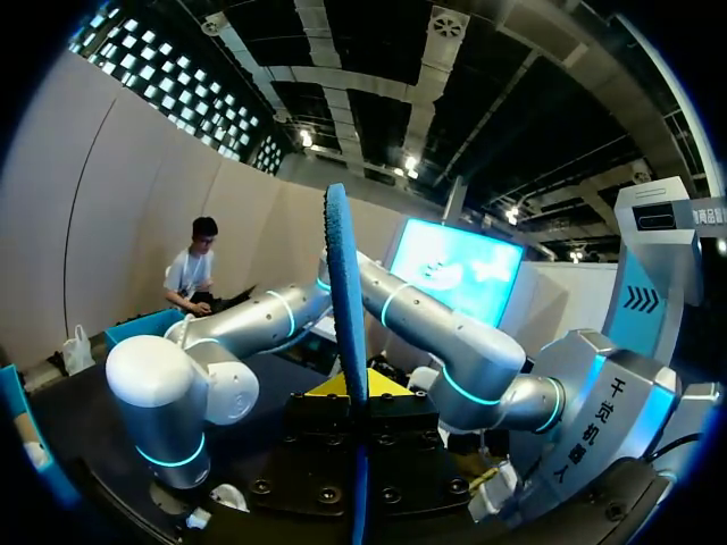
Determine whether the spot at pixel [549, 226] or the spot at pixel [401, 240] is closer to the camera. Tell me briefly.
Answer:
The spot at pixel [401, 240], it seems.
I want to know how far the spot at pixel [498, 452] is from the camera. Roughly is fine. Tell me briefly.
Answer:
Depth: 1.7 m.
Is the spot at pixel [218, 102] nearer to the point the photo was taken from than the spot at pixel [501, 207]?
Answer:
Yes.
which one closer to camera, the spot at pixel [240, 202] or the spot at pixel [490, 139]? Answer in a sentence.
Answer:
The spot at pixel [240, 202] is closest.
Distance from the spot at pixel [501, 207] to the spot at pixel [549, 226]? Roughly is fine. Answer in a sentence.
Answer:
It comes to 1.6 m.
